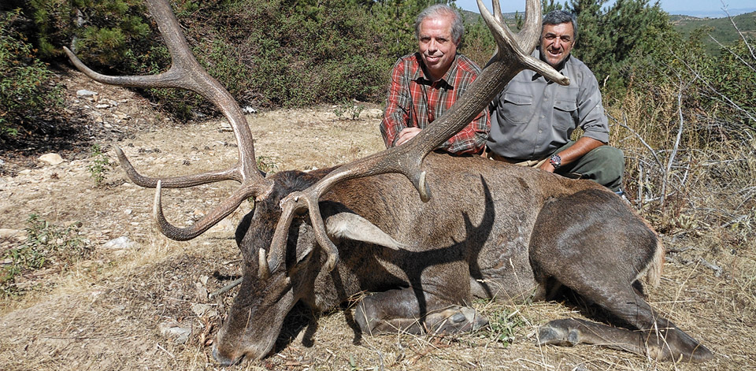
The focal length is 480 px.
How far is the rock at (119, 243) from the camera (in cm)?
519.5
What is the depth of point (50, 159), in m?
7.48
